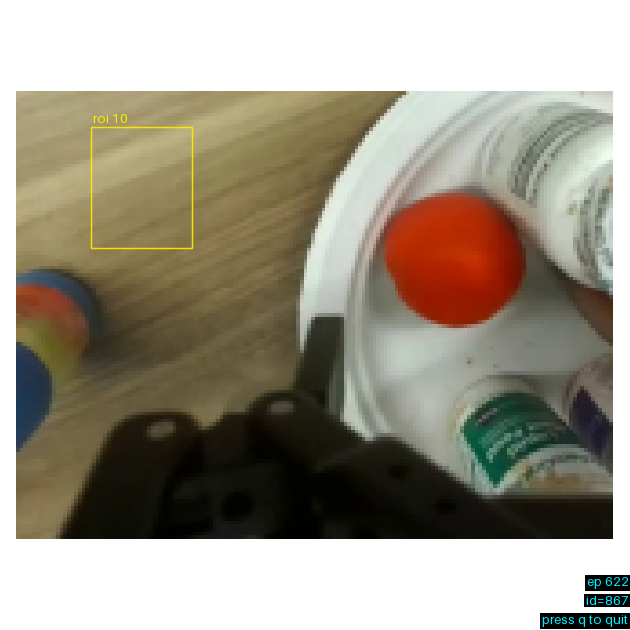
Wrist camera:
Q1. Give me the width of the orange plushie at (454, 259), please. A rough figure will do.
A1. approx. 0.04 metres

